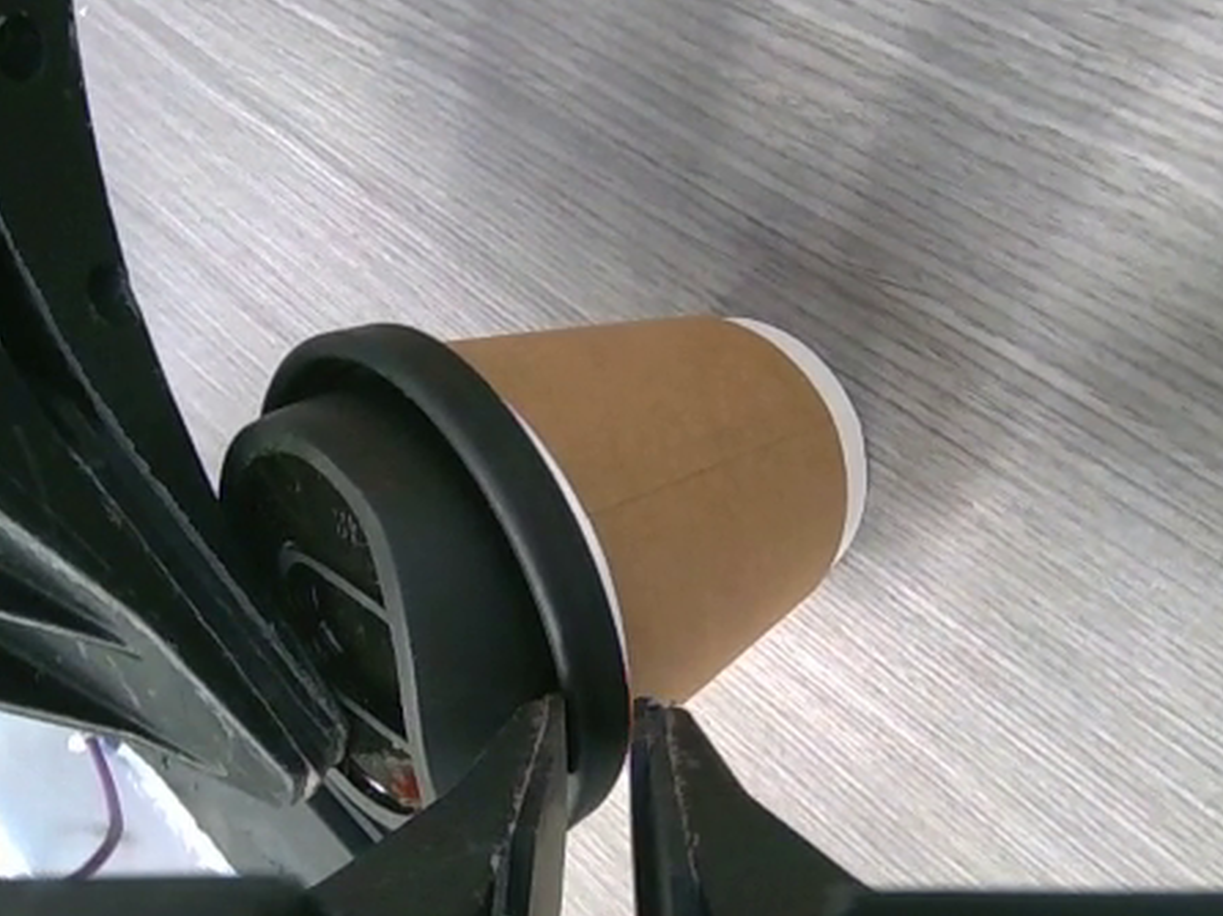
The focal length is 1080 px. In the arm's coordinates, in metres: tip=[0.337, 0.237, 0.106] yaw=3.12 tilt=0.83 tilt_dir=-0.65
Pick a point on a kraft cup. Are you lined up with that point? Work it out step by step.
Kraft cup: at (697, 437)
Where the gripper would land, going straight down: (619, 721)
Error right in the image ≈ -0.016 m, after correcting for the viewing angle (in raw pixels, the point is right of the landing spot)
Error up in the image ≈ 0.031 m
Image right, in the arm's axes = (cos(yaw), sin(yaw)) = (cos(3.12), sin(3.12)) = (-1.000, 0.022)
Image up, in the arm's axes = (-sin(yaw), cos(yaw)) = (-0.022, -1.000)
Move = error right × image right + error up × image up = -0.016 × (-1.000, 0.022) + 0.031 × (-0.022, -1.000) = (0.015, -0.031) m
Target = tip + move = (0.337, 0.237) + (0.015, -0.031) = (0.352, 0.206) m
Distance to move = √(0.015² + (-0.031)²) = 0.034 m
Lined up (within 0.02 m)? 0.034 ≥ 0.02, so no
